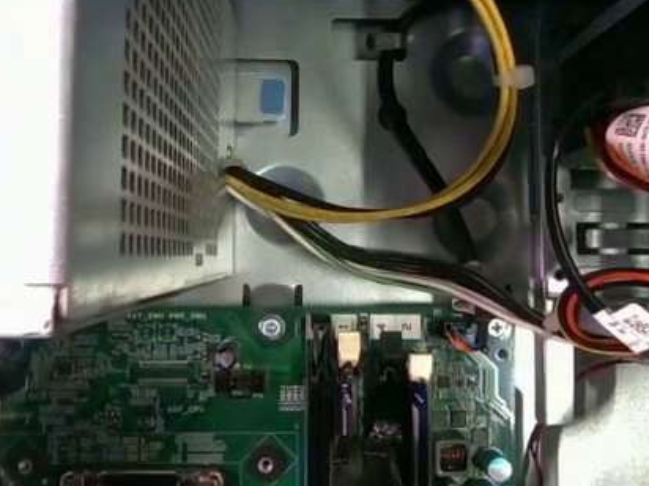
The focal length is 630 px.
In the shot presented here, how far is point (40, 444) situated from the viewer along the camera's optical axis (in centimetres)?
19.7

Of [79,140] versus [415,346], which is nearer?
[79,140]

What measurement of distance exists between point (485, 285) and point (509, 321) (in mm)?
13

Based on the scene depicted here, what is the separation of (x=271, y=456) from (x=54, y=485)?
0.224 ft

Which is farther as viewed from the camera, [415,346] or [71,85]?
[415,346]

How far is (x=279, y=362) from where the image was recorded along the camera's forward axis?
201 millimetres

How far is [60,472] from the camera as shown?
197 mm

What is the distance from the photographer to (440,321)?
20.2 centimetres

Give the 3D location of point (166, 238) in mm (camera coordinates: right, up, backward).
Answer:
(-27, 1, -106)

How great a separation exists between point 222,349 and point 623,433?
5.60 inches

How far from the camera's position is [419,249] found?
213 mm

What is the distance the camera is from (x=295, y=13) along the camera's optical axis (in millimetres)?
215

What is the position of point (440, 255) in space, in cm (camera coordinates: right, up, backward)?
(3.9, -0.4, -21.3)

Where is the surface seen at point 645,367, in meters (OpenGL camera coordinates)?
(0.113, -0.044, -0.221)

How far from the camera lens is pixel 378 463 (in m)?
0.133

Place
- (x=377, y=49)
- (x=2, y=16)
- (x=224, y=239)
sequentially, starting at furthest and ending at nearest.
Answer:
1. (x=377, y=49)
2. (x=224, y=239)
3. (x=2, y=16)

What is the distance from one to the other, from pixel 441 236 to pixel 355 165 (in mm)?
38

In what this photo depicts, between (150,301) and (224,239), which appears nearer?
(150,301)

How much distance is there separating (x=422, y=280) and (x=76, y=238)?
0.147 metres

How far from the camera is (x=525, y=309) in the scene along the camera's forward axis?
0.194m

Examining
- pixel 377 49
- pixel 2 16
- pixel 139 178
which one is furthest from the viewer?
pixel 377 49

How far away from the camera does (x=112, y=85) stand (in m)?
0.075
